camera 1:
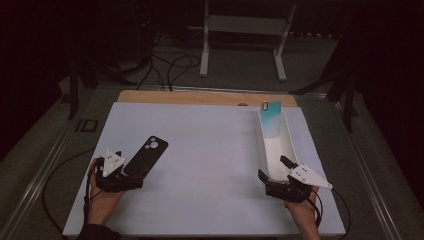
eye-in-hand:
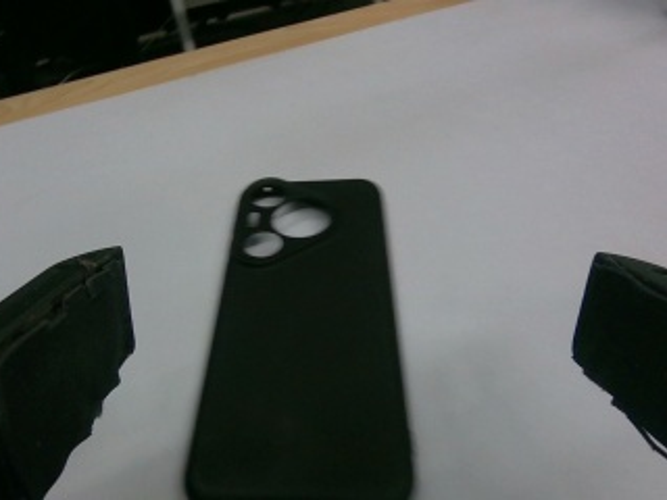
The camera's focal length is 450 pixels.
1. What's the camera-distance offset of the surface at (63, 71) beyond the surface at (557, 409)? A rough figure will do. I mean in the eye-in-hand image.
Something like 154 cm.
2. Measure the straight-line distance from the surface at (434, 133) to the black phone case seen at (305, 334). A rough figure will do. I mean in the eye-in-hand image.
approx 17 cm
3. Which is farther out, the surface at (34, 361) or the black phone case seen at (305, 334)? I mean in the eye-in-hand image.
The black phone case seen at (305, 334) is farther.
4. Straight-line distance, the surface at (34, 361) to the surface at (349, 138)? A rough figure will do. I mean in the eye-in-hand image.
About 26 cm.
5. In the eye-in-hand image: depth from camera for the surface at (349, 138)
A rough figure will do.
Somewhere near 29 cm.
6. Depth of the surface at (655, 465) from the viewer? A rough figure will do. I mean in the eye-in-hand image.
It's about 16 cm away.
